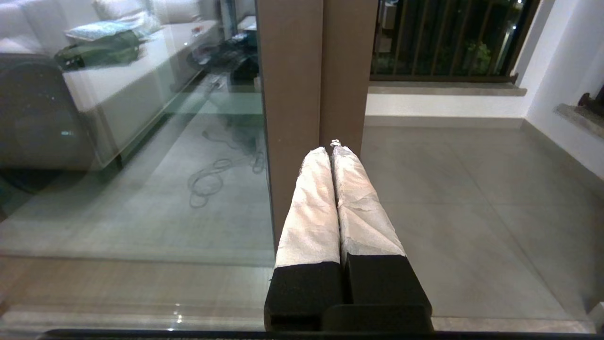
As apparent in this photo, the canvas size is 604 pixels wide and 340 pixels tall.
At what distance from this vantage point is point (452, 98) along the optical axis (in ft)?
7.12

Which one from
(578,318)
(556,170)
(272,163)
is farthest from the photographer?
(556,170)

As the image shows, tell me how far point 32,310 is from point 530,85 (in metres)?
2.99

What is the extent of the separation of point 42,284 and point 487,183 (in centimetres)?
212.2

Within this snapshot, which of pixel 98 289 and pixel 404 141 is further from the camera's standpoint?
pixel 404 141

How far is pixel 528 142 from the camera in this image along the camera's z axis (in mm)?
1940

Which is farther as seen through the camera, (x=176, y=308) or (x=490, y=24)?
(x=490, y=24)

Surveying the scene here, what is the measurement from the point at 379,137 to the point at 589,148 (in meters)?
1.16

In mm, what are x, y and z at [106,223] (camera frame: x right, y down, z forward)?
(-938, 240, 1458)

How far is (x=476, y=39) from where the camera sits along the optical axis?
210.4 centimetres

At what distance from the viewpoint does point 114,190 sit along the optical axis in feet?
4.97

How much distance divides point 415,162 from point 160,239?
4.668 ft

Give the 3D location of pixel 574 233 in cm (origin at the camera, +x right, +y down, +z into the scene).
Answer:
(123.8, 27.5, 138.7)

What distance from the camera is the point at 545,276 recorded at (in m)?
1.22

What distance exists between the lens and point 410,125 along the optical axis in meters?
2.14

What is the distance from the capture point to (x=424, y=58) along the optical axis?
222.2 cm

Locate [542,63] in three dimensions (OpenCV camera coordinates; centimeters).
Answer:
(160.4, -73.1, 203.8)

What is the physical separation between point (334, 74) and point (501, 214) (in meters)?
1.41

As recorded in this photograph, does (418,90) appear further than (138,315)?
Yes

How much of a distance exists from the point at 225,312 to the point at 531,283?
1195mm

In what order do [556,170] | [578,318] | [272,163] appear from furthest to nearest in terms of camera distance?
[556,170] > [578,318] > [272,163]

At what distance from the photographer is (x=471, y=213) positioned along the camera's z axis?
4.925 feet

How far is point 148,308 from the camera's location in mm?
1165
